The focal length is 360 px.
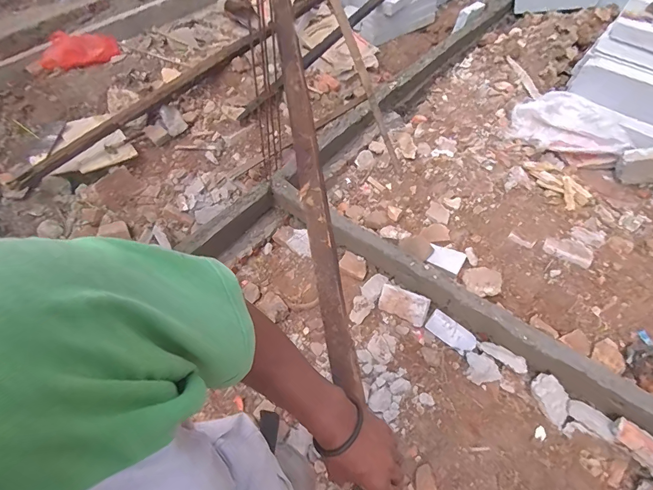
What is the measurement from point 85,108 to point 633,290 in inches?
108.36

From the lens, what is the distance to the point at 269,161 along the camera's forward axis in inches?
66.82

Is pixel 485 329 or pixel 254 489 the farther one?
pixel 485 329

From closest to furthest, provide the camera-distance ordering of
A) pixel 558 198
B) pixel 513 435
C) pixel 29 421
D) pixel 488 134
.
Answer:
1. pixel 29 421
2. pixel 513 435
3. pixel 558 198
4. pixel 488 134

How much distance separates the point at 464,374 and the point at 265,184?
45.56 inches

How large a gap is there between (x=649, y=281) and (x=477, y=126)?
1108 mm

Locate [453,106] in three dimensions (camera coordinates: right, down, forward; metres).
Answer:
(0.768, -0.841, 2.172)

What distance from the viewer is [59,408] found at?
0.109 metres

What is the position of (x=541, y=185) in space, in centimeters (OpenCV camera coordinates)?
(104.3, -28.9, 174.2)

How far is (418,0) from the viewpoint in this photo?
7.779 ft

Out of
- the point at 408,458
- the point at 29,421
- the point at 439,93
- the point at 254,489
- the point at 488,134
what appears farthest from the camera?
the point at 439,93

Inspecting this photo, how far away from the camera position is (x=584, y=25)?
2118 millimetres

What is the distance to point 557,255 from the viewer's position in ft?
4.963

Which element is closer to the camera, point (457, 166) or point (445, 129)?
point (457, 166)

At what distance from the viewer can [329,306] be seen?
1.607 ft

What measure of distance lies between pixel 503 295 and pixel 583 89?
3.993 ft

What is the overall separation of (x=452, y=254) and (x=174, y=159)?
1483 millimetres

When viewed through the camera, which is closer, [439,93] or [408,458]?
[408,458]

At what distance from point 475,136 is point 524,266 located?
82.2 cm

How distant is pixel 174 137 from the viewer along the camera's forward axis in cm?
196.6

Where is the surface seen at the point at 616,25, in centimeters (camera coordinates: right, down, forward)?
(136.3, -103.3, 168.5)

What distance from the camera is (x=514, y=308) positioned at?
5.040 feet

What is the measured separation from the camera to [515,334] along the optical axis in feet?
4.413
